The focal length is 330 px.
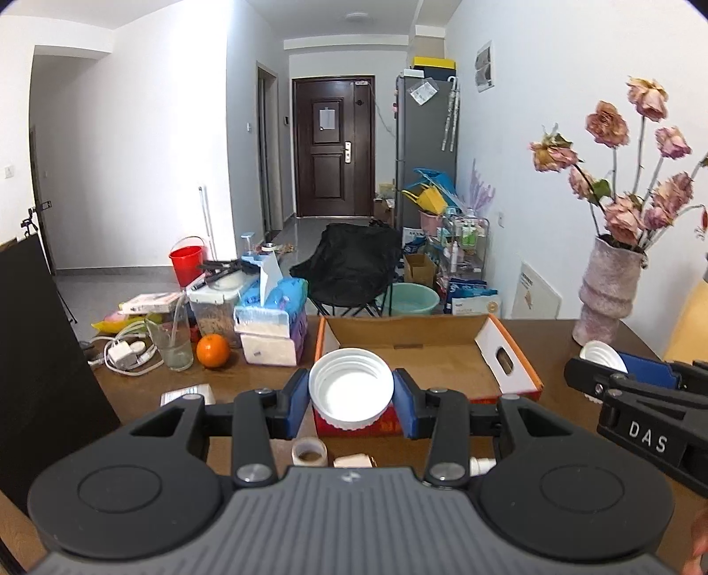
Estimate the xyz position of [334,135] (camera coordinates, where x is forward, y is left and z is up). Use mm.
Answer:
(4327, 255, 2271)

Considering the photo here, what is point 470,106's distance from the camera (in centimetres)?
222.9

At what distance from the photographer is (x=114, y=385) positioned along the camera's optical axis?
1.625ft

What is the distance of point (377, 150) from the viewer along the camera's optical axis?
4.38m

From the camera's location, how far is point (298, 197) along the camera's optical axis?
4759 millimetres

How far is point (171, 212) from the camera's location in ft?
8.75

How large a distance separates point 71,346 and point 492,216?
7.073ft

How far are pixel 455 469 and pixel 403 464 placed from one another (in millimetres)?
381

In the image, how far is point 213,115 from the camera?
2.29 m

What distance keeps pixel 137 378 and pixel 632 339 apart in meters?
1.12

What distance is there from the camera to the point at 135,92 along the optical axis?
2136 millimetres

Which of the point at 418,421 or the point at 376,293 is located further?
the point at 376,293

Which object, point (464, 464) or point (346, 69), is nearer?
point (464, 464)

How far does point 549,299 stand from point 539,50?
46.26 inches

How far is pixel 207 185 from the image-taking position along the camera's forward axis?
100.71 inches

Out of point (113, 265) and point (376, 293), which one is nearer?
point (376, 293)

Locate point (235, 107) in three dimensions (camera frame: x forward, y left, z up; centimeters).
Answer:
(245.7, 103.9, 166.3)

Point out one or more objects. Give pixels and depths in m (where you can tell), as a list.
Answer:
- cardboard box (424, 354): 0.612 m
- tape roll (309, 450): 0.396 m
- glass (170, 340)
- white screw lid (351, 388): 0.150 m
- box stand stacked tissue packs (272, 327): 0.541 m
- brown counter (552, 349): 0.606 m
